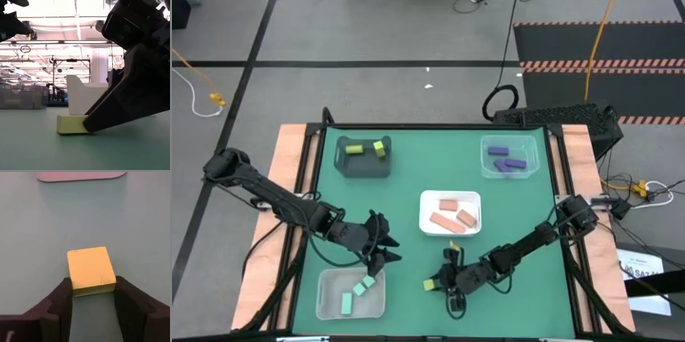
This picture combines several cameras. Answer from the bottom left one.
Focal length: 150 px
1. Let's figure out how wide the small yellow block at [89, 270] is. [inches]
1.1 inches
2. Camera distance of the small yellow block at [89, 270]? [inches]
4.1 inches
